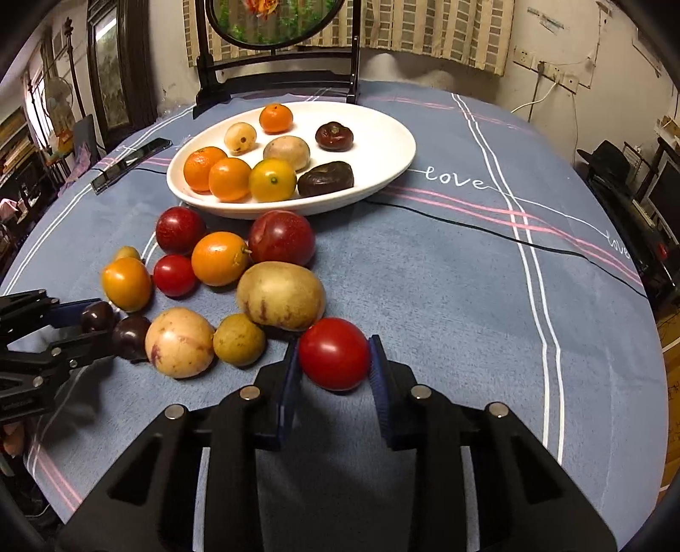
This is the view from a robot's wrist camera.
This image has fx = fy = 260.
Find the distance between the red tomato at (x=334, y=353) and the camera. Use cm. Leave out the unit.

10.0

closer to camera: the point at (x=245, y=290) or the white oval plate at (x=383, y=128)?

point at (x=245, y=290)

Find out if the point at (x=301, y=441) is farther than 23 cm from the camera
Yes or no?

no

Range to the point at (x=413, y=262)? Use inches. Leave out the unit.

6.6

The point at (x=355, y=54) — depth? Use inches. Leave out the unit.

14.1

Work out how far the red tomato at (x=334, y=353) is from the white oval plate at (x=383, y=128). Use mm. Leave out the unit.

269

